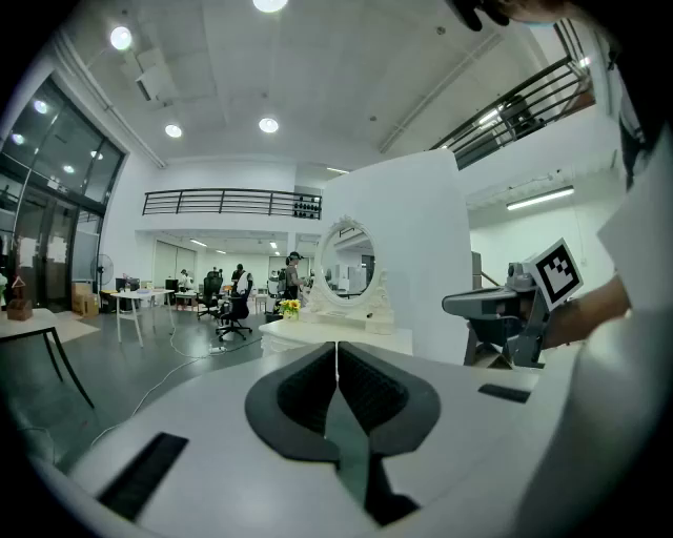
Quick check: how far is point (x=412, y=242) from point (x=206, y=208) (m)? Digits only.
5.35
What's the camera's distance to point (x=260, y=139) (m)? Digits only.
3.83
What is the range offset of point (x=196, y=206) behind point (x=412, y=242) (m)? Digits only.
2.40
